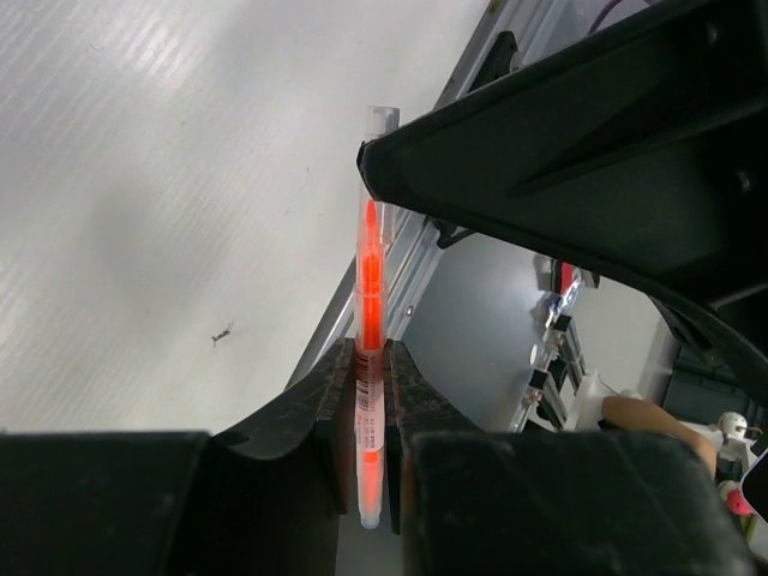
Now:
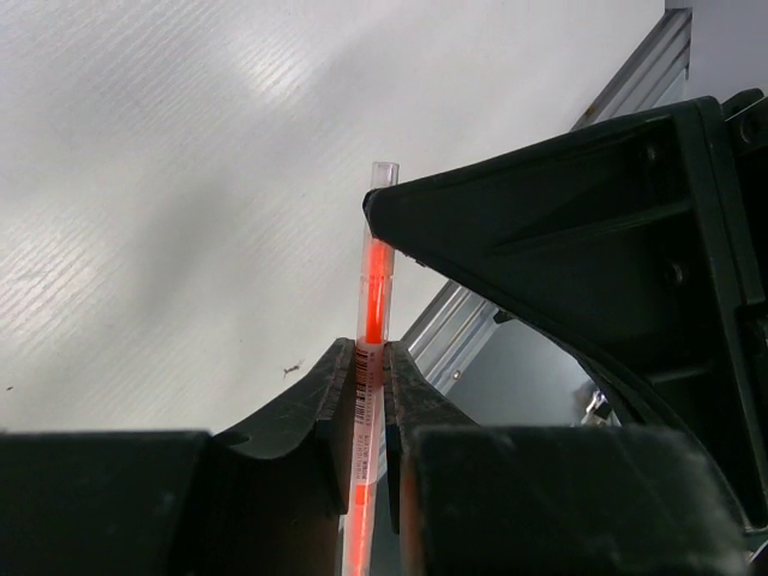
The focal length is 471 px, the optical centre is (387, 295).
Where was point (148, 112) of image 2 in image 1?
out of view
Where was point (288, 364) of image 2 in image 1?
[216, 330]
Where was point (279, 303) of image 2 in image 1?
[185, 259]
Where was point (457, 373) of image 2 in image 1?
[410, 309]
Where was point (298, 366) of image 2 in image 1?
[228, 331]
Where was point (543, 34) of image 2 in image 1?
out of view
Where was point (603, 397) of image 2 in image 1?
[560, 310]
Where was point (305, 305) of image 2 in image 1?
[219, 258]
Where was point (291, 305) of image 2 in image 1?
[201, 260]
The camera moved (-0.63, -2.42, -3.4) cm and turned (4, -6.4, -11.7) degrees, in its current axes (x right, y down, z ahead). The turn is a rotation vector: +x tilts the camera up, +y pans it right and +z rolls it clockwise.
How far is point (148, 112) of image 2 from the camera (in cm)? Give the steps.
In image 1: out of view, so can't triangulate
Depth ≈ 20.4 cm
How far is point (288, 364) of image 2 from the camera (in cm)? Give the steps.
In image 1: (216, 330)
Lens distortion: small
Corrected for the turn = (216, 330) rotated by (-4, 6.4, 11.7) degrees = (266, 332)
Disparity in y = 332 - 364 = -32 px
Pixels from centre = 332 - 295 = 37 px
Depth = (focal length * move down - pixels from centre * move ahead) / disparity = (471 * (-2.42) - 37 * (-3.4)) / (-32) = (-1139.82 - (-125.8)) / (-32) = -1014.02 / (-32) = 31.7 cm
